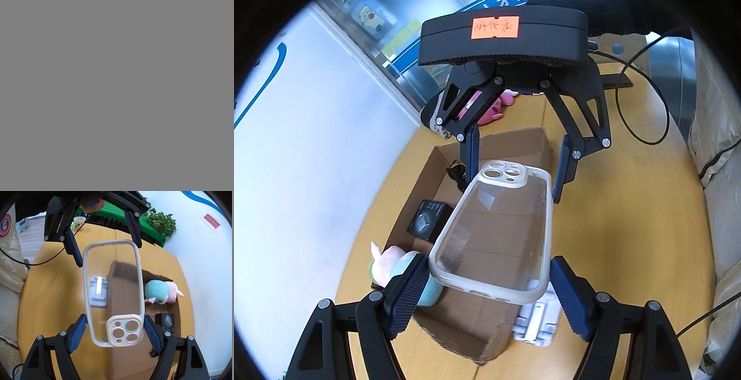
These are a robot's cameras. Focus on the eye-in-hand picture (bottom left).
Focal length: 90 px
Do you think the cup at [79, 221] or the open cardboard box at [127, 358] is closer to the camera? open cardboard box
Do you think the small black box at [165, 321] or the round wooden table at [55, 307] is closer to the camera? round wooden table
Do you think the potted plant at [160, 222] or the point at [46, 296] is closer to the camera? point at [46, 296]
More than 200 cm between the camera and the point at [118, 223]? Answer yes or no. No.
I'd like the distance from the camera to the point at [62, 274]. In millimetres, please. 288
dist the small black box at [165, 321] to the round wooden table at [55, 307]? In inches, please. 16.9
